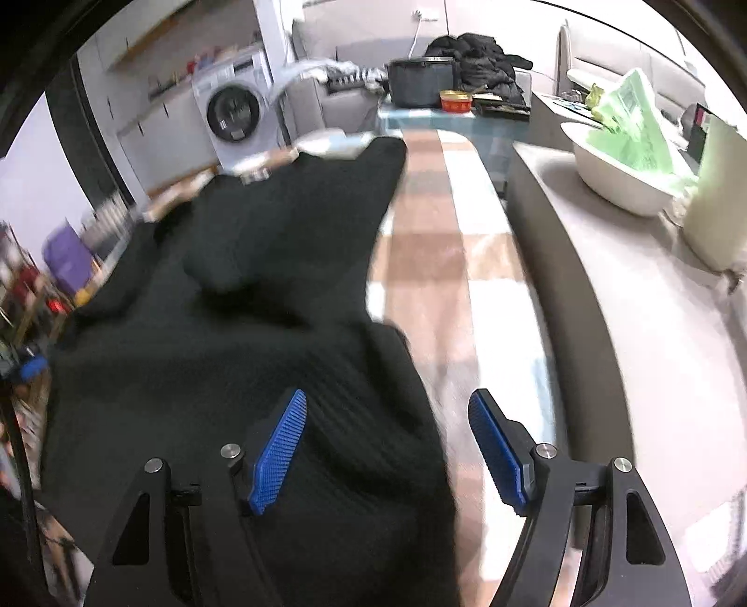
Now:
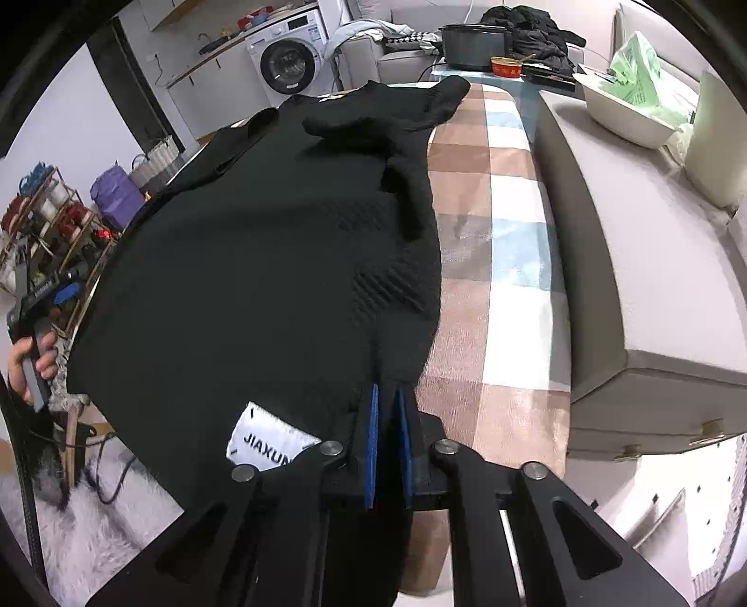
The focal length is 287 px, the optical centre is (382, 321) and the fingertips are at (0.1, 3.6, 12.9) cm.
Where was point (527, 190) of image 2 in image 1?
[516, 302]
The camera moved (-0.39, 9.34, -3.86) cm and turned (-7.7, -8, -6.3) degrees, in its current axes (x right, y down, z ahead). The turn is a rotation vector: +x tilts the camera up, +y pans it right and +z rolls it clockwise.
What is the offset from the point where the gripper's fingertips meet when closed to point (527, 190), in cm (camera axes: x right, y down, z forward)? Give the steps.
Match in image 1: (516, 302)
Lens distortion: too large to triangulate
Estimated depth: about 21.6 cm
Right of the camera: about 13.1 cm
Down from the camera: about -11.8 cm
Offset = (right, down, depth) - fingertips = (13.1, -11.8, 21.6) - (0.1, 3.6, 12.9) = (13.0, -15.4, 8.7) cm
Would the fingertips close on that exact spot? no
